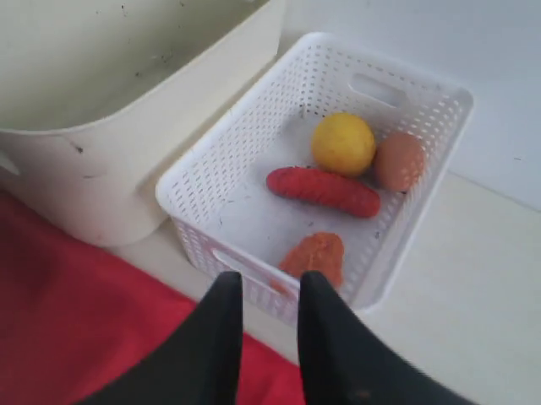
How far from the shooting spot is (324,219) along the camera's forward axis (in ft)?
1.128

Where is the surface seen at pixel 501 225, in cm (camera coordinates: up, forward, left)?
(-3.3, 35.5, -19.7)

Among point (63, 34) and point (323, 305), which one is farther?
point (63, 34)

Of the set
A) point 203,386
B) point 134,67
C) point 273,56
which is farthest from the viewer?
point 134,67

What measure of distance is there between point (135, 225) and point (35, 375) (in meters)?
0.110

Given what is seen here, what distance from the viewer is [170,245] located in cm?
32.5

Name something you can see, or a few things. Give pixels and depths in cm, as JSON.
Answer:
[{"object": "egg", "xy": [399, 161], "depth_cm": 34.0}, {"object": "lemon", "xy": [341, 143], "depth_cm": 33.7}, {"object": "sausage", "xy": [324, 191], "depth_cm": 33.3}]

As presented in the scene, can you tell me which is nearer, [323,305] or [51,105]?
[323,305]

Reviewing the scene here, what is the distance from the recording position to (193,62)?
23.3 cm

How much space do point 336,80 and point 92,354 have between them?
0.285 meters

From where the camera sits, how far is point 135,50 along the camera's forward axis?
41.6 centimetres

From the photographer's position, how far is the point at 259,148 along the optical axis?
36.5 cm

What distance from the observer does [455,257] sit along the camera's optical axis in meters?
0.334

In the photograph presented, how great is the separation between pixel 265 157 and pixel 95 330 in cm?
19.3

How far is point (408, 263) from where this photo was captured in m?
0.328

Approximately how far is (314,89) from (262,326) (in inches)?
8.54

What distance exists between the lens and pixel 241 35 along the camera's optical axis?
262mm

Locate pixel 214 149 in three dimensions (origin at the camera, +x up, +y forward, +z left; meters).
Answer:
(0.025, 0.288, 0.037)
